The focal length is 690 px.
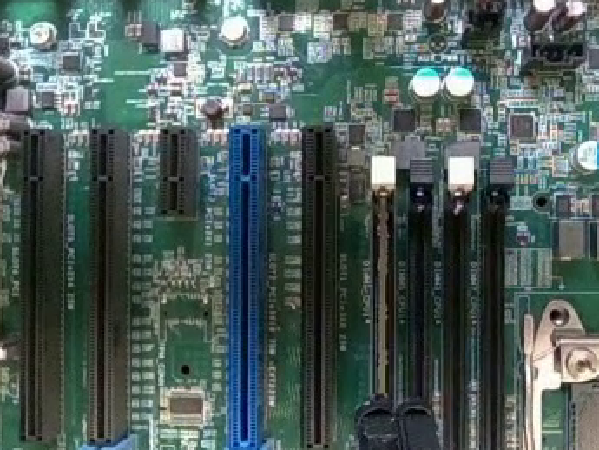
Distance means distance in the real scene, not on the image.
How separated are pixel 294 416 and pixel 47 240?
0.288ft

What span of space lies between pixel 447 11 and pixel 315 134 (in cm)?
5.1

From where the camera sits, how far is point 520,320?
18.9 centimetres

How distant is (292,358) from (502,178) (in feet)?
0.256

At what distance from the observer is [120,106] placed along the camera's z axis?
0.206m

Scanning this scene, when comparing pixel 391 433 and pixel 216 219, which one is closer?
pixel 391 433

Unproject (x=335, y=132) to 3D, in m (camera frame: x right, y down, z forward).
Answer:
(0.011, -0.027, 0.198)

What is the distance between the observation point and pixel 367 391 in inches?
7.62

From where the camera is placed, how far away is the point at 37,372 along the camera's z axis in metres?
0.196

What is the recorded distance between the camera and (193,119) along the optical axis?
20.3 cm

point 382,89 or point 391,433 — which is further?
point 382,89

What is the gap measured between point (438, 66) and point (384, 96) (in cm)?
1.8

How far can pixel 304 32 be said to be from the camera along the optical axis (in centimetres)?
20.0

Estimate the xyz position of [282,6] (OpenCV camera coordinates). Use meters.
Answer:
(-0.005, -0.064, 0.201)

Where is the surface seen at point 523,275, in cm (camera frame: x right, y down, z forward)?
(6.3, 1.4, 18.9)

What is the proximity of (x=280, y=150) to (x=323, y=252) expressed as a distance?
3.4cm

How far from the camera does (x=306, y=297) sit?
7.45 inches

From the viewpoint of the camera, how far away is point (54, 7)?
0.209 metres

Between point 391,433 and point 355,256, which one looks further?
point 355,256

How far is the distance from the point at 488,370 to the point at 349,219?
5.7cm

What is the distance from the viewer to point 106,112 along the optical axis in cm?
20.6
